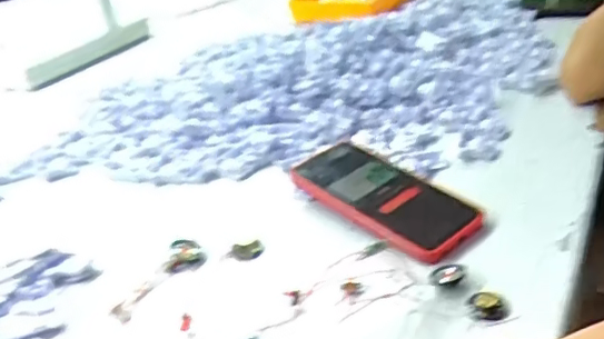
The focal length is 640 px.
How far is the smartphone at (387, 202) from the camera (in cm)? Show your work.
Edges: (303, 161), (462, 243)
True size across the line of sight ~ 14.6 cm
Size in the image = sqrt((462 - 303)**2 + (243 - 161)**2) = 179 px
Distance from the camera = focal length * true size / size in the image = 640 * 14.6 / 179 = 52.2 cm
